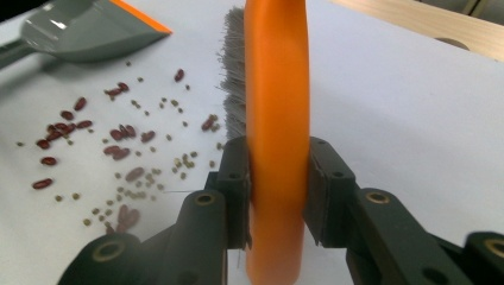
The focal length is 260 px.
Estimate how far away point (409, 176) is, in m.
0.205
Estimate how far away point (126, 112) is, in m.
0.277
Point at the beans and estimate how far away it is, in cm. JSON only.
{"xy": [121, 154], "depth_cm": 24.3}
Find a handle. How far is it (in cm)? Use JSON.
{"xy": [276, 89], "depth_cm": 8.4}
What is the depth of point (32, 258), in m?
0.199
